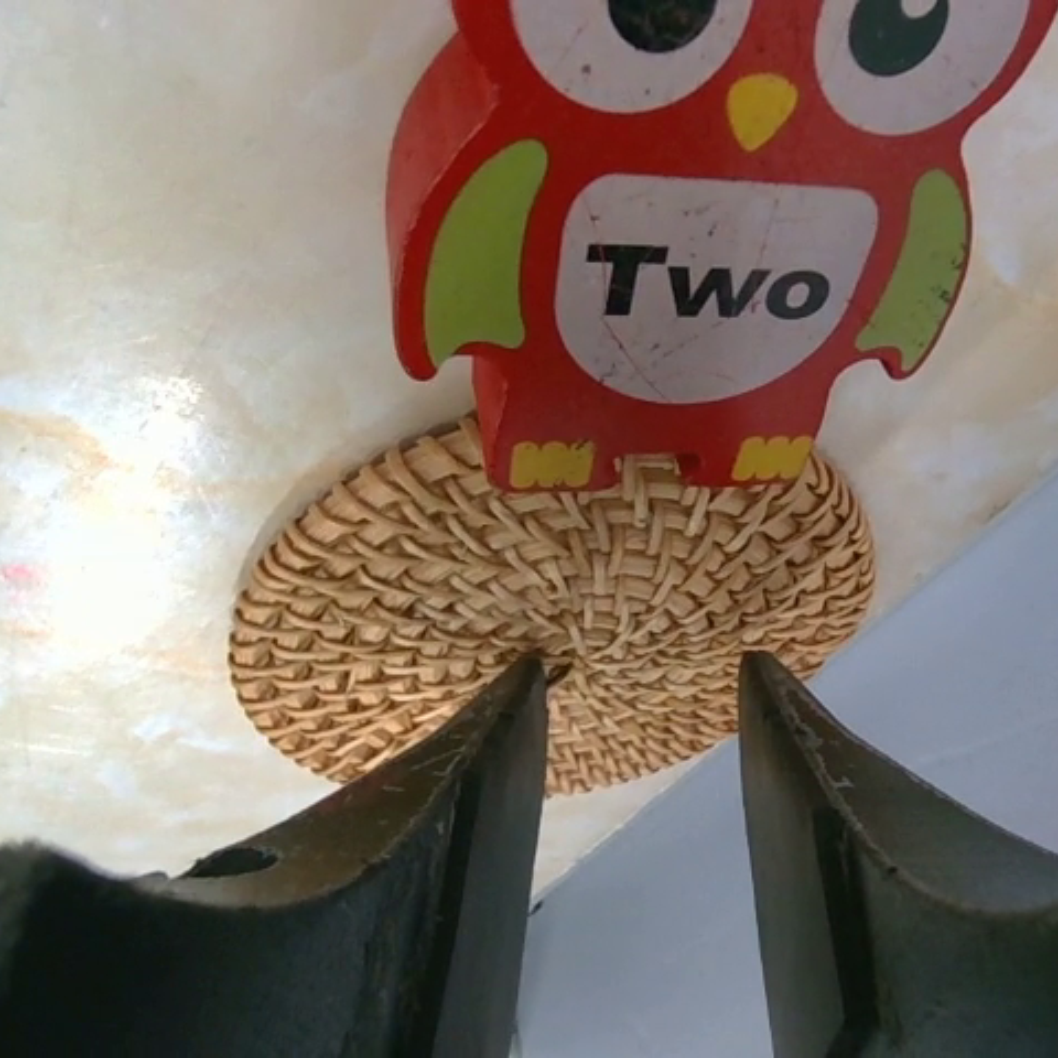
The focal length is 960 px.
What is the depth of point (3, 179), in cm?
8.3
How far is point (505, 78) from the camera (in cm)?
6.9
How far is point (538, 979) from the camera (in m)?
0.342
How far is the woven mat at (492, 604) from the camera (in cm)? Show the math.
Actual span ≈ 9.6 cm
Opposite edges: (240, 587), (854, 629)
Span in the image = sqrt((854 - 240)^2 + (629 - 587)^2) = 615 px
Distance = focal length * actual span / span in the image = 960 * 9.6 / 615 = 15.0 cm
